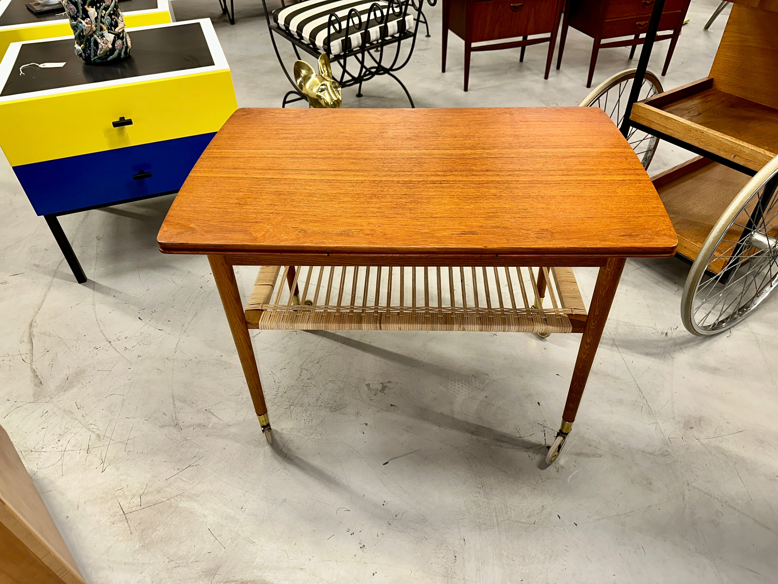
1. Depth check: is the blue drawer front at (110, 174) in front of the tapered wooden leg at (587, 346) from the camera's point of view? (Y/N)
N
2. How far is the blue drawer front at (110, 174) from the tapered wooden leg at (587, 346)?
1.33 m
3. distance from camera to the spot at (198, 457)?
1.56 m
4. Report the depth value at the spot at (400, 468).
1.53 m
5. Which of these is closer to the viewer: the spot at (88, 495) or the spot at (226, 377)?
the spot at (88, 495)
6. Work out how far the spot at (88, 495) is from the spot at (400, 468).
0.68 m
